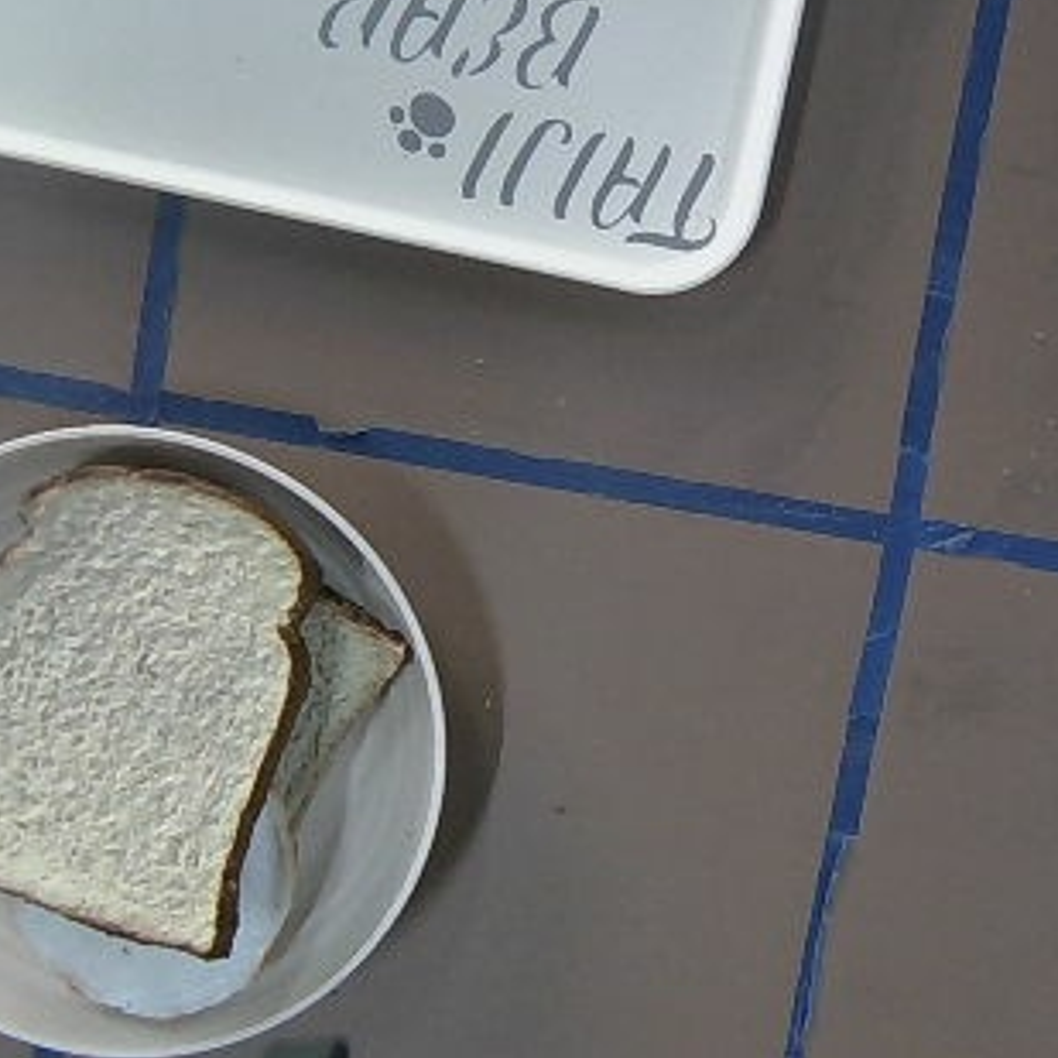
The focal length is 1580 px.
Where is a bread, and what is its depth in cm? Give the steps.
Pixel: (128, 672)
Endpoints: (55, 908), (188, 476)
Size in the image = sqrt((188 - 55)**2 + (908 - 476)**2) = 452 px
True size ~ 13.4 cm
Distance from the camera = focal length * true size / size in the image = 1580 * 13.4 / 452 = 46.8 cm
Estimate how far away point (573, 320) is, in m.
0.50
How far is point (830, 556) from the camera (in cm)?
51.2
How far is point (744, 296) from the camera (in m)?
0.51
